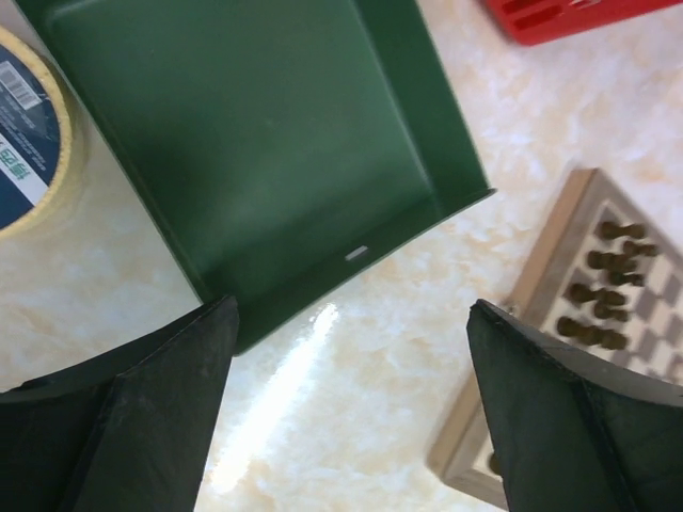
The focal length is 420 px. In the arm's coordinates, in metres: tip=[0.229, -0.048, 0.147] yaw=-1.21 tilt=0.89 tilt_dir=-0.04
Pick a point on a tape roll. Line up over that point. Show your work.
Tape roll: pixel (41, 141)
Spot straight below the gripper: (263, 273)
Offset right in the image ≈ -0.109 m
Offset up in the image ≈ 0.070 m
Image right, in the arm's axes = (cos(yaw), sin(yaw)) = (cos(-1.21), sin(-1.21)) = (0.353, -0.936)
Image up, in the arm's axes = (-sin(yaw), cos(yaw)) = (0.936, 0.353)
Move = offset right × image right + offset up × image up = -0.109 × (0.353, -0.936) + 0.070 × (0.936, 0.353) = (0.027, 0.127) m
Target = tip + move = (0.229, -0.048) + (0.027, 0.127) = (0.256, 0.079) m
Length of the move = √(0.027² + 0.127²) = 0.130 m
Lined up already (within 0.02 m)? 0.130 ≥ 0.02, so no
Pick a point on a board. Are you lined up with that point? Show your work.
Board: pixel (591, 202)
Spot straight below the gripper: (263, 273)
Offset right in the image ≈ 0.273 m
Offset up in the image ≈ 0.050 m
Image right, in the arm's axes = (cos(yaw), sin(yaw)) = (cos(-1.21), sin(-1.21)) = (0.353, -0.936)
Image up, in the arm's axes = (-sin(yaw), cos(yaw)) = (0.936, 0.353)
Move = offset right × image right + offset up × image up = 0.273 × (0.353, -0.936) + 0.050 × (0.936, 0.353) = (0.143, -0.238) m
Target = tip + move = (0.229, -0.048) + (0.143, -0.238) = (0.372, -0.286) m
Length of the move = √(0.143² + (-0.238)²) = 0.278 m
Lined up (within 0.02 m)? 0.278 ≥ 0.02, so no
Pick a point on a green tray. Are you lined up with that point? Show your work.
Green tray: pixel (288, 138)
Spot straight below the gripper: (263, 273)
Offset right in the image ≈ 0.017 m
Offset up in the image ≈ 0.088 m
Image right, in the arm's axes = (cos(yaw), sin(yaw)) = (cos(-1.21), sin(-1.21)) = (0.353, -0.936)
Image up, in the arm's axes = (-sin(yaw), cos(yaw)) = (0.936, 0.353)
Move = offset right × image right + offset up × image up = 0.017 × (0.353, -0.936) + 0.088 × (0.936, 0.353) = (0.088, 0.015) m
Target = tip + move = (0.229, -0.048) + (0.088, 0.015) = (0.317, -0.033) m
Length of the move = √(0.088² + 0.015²) = 0.089 m
Lined up (within 0.02 m)? 0.089 ≥ 0.02, so no
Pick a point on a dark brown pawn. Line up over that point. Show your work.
Dark brown pawn: pixel (634, 250)
Spot straight below the gripper: (263, 273)
Offset right in the image ≈ 0.324 m
Offset up in the image ≈ 0.008 m
Image right, in the arm's axes = (cos(yaw), sin(yaw)) = (cos(-1.21), sin(-1.21)) = (0.353, -0.936)
Image up, in the arm's axes = (-sin(yaw), cos(yaw)) = (0.936, 0.353)
Move = offset right × image right + offset up × image up = 0.324 × (0.353, -0.936) + 0.008 × (0.936, 0.353) = (0.122, -0.300) m
Target = tip + move = (0.229, -0.048) + (0.122, -0.300) = (0.351, -0.348) m
Length of the move = √(0.122² + (-0.300)²) = 0.324 m
Lined up already (within 0.02 m)? 0.324 ≥ 0.02, so no
